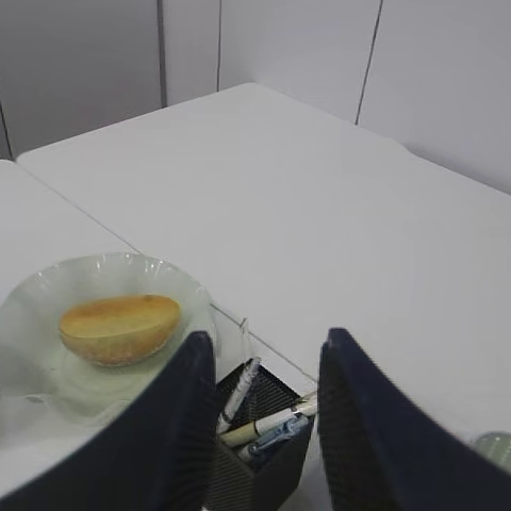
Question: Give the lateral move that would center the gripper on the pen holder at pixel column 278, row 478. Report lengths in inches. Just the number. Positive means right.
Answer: 0.5

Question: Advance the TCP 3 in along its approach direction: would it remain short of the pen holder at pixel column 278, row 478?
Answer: Yes.

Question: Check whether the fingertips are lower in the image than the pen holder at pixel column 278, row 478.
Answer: No.

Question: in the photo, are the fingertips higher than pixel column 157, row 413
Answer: Yes.

